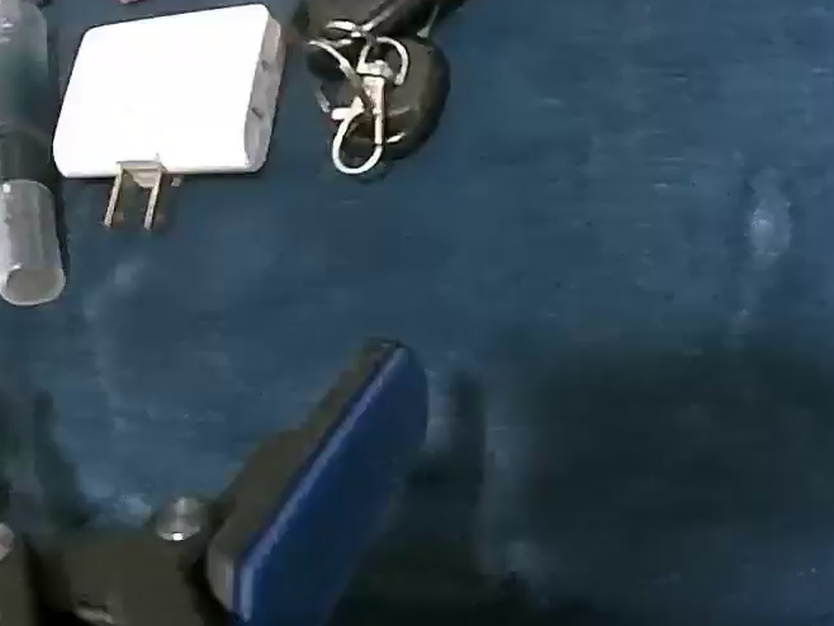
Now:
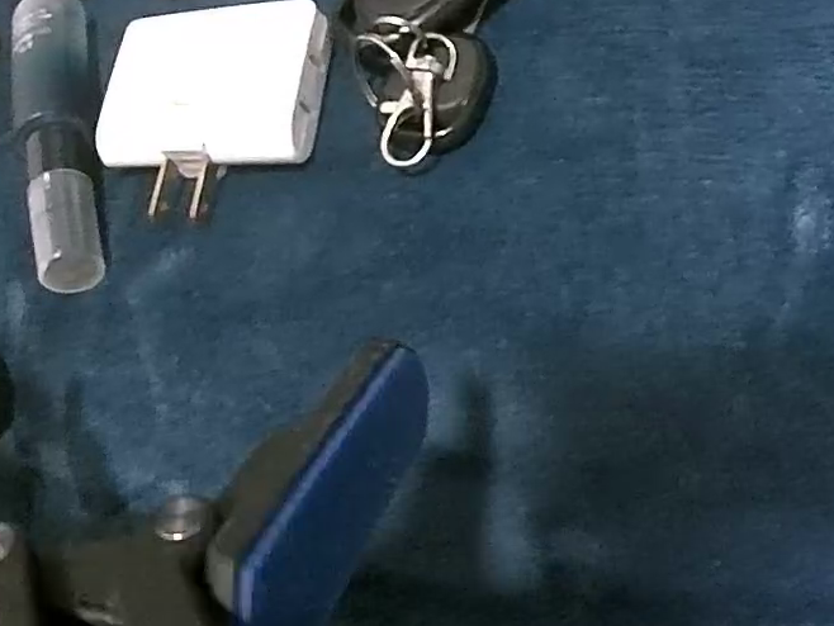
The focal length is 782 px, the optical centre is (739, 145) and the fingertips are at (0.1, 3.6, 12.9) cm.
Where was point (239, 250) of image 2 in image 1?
[194, 261]
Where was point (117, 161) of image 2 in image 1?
[75, 171]
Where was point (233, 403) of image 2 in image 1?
[188, 416]
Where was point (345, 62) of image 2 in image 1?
[298, 68]
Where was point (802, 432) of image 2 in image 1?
[759, 443]
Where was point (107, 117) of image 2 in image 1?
[64, 126]
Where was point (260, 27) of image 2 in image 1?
[214, 33]
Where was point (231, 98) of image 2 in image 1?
[185, 106]
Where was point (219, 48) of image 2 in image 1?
[175, 55]
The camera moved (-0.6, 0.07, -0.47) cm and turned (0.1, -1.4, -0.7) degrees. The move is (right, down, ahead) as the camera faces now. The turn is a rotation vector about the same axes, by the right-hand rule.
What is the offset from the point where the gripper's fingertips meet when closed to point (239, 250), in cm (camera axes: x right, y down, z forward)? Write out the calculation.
Same point in image 1: (194, 261)
Lens distortion: too large to triangulate
Depth by eye ≈ 15.9 cm
Right of the camera ≈ -12.0 cm
Down from the camera ≈ 2.5 cm
From the fingertips = (right, down, depth) - fingertips = (-12.0, 2.5, 15.9) - (0.1, 3.6, 12.9) = (-12.1, -1.1, 3.0) cm
Between the fingers? no
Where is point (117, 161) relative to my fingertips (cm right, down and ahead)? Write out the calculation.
Same point in image 1: (75, 171)
Lens distortion: too large to triangulate
Depth by eye ≈ 15.6 cm
Right of the camera ≈ -16.2 cm
Down from the camera ≈ 0.4 cm
From the fingertips = (right, down, depth) - fingertips = (-16.2, 0.4, 15.6) - (0.1, 3.6, 12.9) = (-16.3, -3.2, 2.7) cm
Between the fingers? no
